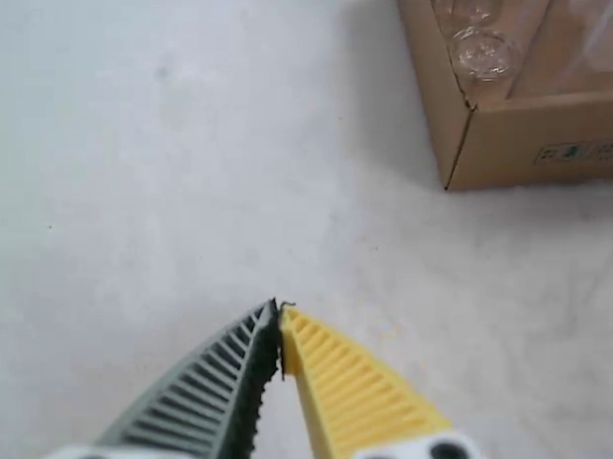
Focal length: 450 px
The distance from the camera to the spot at column 521, row 421 is 6 in.
Measured from the camera, the spot at column 28, row 84 is 9 in away.
In camera coordinates, the spot at column 135, row 330 has a depth of 7 in.
The actual distance between the spot at column 596, row 235 and the spot at column 131, row 384 is close to 7 in.
The distance from the spot at column 28, row 84 to the spot at column 135, row 330 is 6 in.
